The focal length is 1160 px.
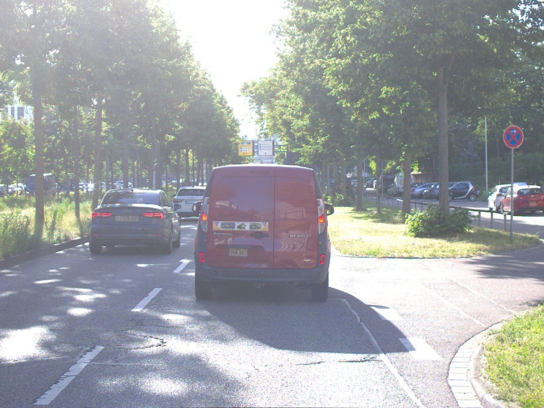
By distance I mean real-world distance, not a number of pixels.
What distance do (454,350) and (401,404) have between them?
2745 millimetres

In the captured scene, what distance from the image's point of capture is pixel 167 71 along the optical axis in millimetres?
40544

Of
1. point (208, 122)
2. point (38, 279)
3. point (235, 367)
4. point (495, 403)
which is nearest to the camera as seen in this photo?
point (495, 403)

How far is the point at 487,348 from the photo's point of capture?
11.0 m

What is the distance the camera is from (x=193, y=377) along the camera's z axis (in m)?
9.18

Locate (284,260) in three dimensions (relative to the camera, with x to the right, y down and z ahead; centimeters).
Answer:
(15, 69, 1415)

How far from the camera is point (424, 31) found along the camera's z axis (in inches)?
1162

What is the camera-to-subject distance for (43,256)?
75.8ft

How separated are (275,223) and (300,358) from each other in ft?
13.3

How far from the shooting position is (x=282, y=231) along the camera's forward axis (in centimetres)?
1418

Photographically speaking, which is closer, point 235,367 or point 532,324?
point 235,367

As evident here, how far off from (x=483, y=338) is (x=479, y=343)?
55 centimetres

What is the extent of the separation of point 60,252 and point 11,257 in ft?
11.5

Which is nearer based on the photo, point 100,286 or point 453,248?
point 100,286

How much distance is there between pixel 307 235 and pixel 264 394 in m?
5.80

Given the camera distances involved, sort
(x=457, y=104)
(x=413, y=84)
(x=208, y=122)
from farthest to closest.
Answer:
1. (x=208, y=122)
2. (x=413, y=84)
3. (x=457, y=104)

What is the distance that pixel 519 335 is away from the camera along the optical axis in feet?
36.9

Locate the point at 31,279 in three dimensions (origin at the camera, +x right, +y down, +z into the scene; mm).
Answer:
(-3700, 1148, 17860)

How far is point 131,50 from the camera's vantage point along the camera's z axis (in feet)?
107

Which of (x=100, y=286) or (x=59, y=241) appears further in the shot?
(x=59, y=241)

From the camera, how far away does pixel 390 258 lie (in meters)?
23.2

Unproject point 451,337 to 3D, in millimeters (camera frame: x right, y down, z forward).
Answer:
(1816, 1348, 11822)

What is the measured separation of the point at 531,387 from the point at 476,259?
1496 cm
